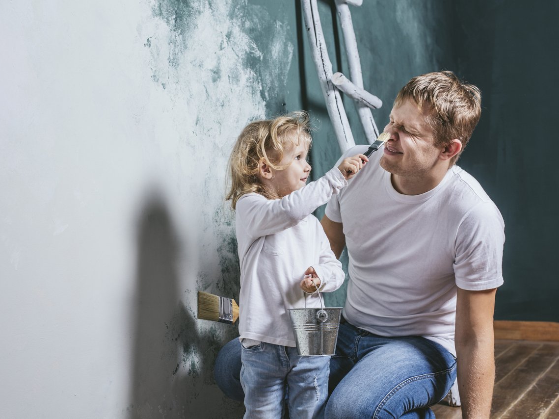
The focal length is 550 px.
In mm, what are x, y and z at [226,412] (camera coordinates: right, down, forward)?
(-168, 636, 1721)

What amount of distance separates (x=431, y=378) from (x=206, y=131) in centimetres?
94

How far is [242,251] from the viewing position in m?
1.49

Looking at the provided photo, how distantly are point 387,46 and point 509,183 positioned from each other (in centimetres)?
139

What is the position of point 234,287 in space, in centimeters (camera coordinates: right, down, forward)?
(-14, 25, 174)

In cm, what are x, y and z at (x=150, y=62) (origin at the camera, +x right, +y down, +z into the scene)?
(-33, -38, 140)

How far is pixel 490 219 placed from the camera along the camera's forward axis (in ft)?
5.00

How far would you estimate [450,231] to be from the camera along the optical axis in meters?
1.58

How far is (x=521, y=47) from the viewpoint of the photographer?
11.9 feet

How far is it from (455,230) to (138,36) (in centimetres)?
100

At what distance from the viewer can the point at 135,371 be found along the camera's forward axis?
135cm

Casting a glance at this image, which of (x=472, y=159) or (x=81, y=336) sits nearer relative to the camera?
(x=81, y=336)

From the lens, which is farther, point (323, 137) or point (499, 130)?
point (499, 130)

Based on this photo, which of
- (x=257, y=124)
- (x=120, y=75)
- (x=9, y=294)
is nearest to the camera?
(x=9, y=294)

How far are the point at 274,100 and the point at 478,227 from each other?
841mm

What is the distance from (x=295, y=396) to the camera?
1.41 meters

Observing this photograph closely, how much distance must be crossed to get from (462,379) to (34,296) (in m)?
1.11

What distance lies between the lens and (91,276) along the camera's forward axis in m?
1.21

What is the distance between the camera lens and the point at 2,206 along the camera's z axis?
1.02 m

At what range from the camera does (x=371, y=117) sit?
7.94 ft

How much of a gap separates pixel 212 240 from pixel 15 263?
26.3 inches

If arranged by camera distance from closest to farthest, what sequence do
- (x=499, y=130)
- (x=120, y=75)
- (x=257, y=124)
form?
(x=120, y=75) → (x=257, y=124) → (x=499, y=130)

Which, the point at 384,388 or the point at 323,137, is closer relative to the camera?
the point at 384,388
